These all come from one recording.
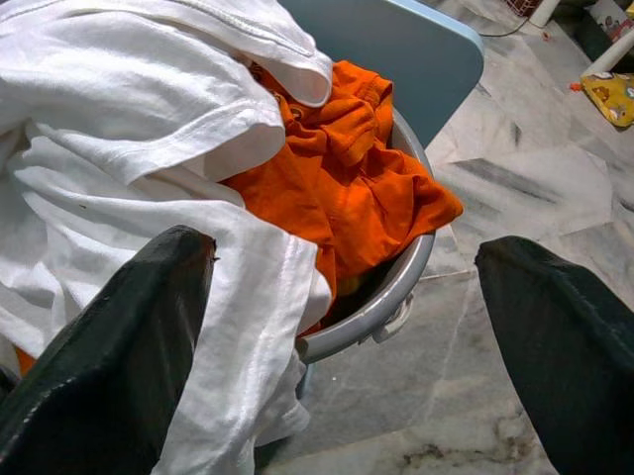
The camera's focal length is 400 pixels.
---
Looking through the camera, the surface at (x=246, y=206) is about 261mm away.
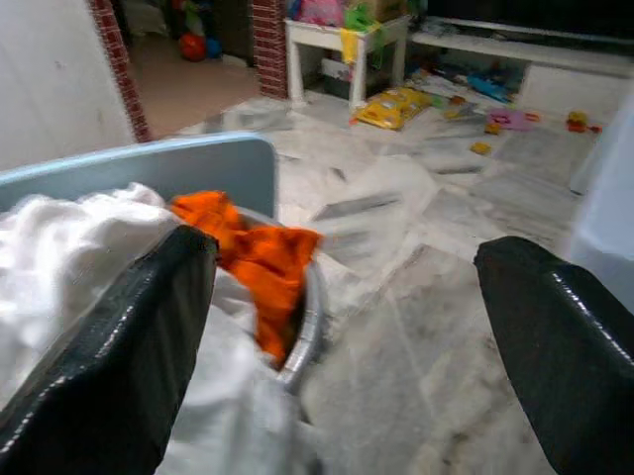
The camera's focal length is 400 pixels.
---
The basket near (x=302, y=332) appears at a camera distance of 344mm.
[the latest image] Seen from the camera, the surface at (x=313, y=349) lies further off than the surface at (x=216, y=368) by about 77mm.
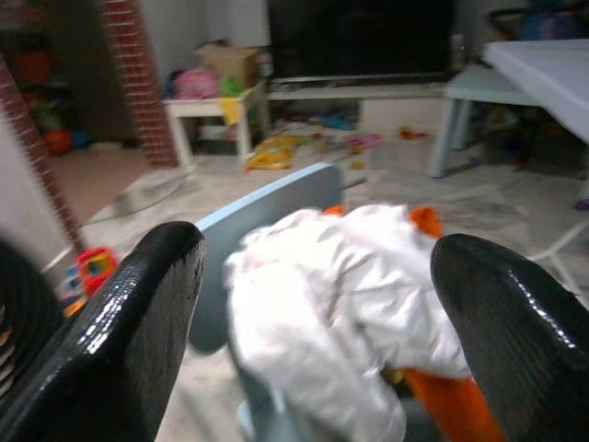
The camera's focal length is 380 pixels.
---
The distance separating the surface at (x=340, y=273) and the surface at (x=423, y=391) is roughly 119mm.
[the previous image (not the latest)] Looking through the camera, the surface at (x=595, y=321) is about 63mm away.
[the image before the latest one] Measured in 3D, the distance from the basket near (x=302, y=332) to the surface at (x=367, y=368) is 639mm.
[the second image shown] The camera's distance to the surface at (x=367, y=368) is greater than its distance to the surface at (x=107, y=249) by 660mm.
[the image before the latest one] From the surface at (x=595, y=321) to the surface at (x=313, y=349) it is 281mm.
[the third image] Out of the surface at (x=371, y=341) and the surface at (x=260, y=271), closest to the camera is the surface at (x=371, y=341).
